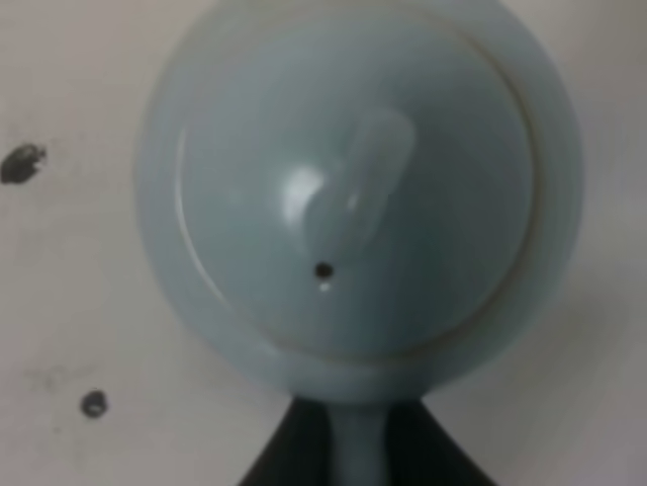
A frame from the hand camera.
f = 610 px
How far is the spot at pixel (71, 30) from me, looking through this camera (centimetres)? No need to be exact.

Somewhere near 19 centimetres.

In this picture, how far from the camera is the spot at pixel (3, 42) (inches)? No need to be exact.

The camera is 7 inches from the spot at pixel (3, 42).

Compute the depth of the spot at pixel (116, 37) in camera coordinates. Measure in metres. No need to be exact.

0.19 metres, roughly.

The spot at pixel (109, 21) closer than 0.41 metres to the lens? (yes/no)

Yes

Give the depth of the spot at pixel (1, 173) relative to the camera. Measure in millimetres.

Roughly 190 millimetres.

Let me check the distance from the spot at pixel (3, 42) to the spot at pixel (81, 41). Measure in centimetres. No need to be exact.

Best guess: 2 centimetres.

